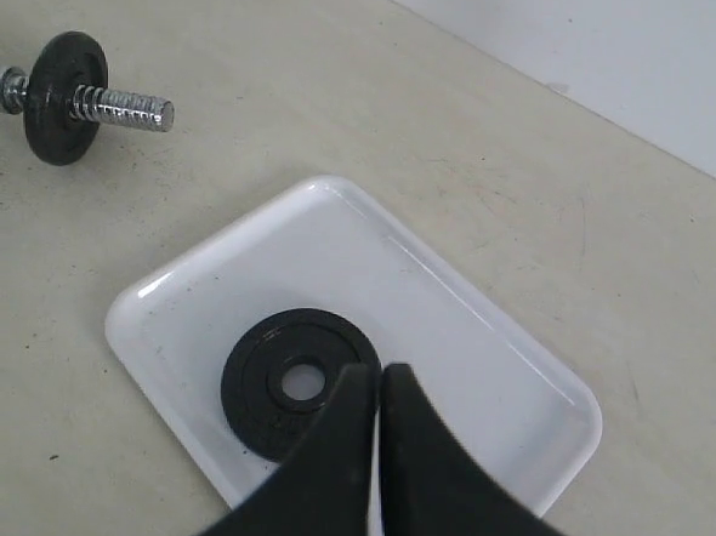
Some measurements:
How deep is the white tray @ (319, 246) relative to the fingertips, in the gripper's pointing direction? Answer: ~29.7 centimetres
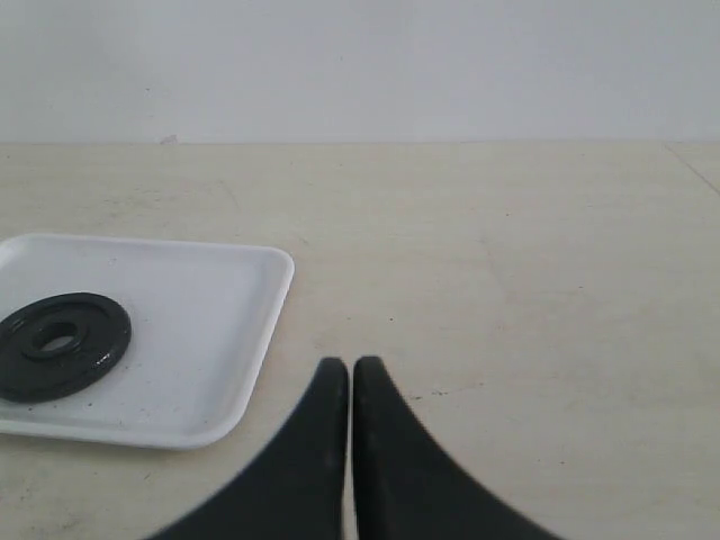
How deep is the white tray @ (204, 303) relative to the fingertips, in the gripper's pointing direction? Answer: ~27.9 centimetres
